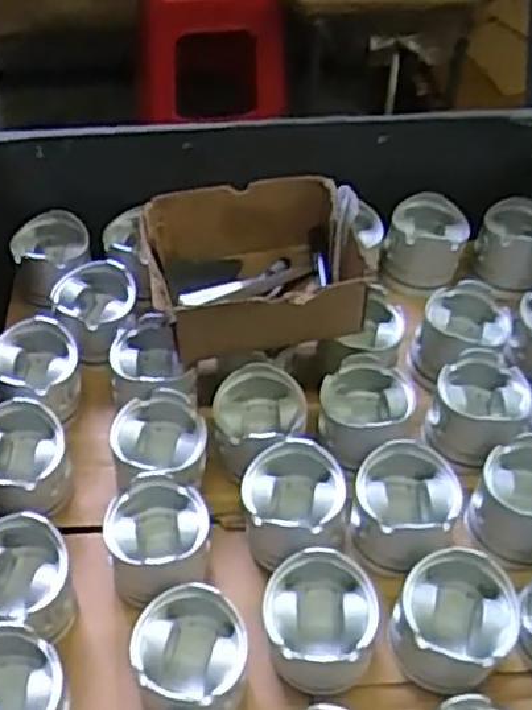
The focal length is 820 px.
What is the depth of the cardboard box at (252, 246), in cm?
86.0
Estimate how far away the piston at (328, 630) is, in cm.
68.7
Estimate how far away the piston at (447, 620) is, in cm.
68.8
